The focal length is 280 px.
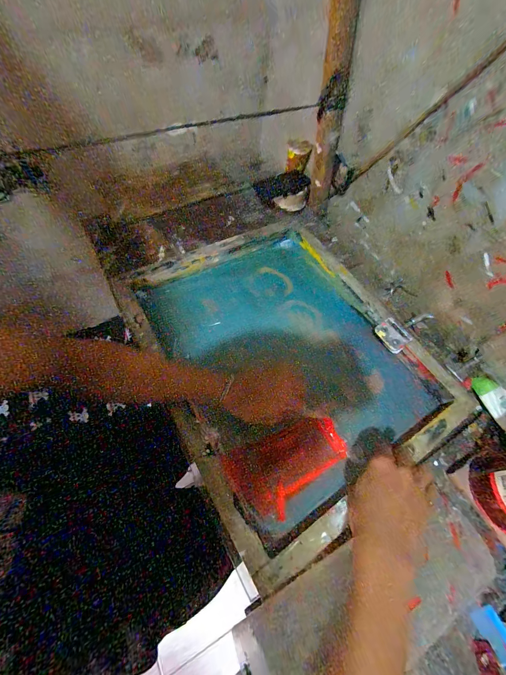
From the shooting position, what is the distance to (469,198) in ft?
1.63

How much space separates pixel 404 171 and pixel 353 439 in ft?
1.77

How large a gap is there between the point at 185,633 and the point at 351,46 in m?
1.47

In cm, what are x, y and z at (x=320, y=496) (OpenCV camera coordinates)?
(10.3, 24.1, 43.0)

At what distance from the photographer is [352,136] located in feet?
2.10

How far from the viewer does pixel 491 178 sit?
45.7 centimetres

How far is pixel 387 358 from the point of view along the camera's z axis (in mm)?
559

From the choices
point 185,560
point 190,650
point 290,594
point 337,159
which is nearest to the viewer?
point 290,594

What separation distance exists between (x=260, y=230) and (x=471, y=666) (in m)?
0.78

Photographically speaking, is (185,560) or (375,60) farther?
(375,60)

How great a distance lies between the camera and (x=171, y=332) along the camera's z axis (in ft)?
1.66

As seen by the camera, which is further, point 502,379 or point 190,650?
point 190,650

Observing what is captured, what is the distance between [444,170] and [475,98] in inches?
4.10

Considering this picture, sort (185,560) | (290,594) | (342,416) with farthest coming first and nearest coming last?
(342,416) → (185,560) → (290,594)

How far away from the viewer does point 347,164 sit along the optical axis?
678 millimetres

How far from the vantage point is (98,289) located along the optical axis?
538mm

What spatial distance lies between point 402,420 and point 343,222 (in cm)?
51.4

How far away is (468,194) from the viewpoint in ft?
1.62

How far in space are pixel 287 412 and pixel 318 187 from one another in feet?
1.92

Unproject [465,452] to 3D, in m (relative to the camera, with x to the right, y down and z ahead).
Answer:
(0.355, 0.193, 0.477)

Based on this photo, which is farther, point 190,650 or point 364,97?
point 190,650

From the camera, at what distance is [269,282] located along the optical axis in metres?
0.64

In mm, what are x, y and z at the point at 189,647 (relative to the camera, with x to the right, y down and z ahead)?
(-175, 855, 785)
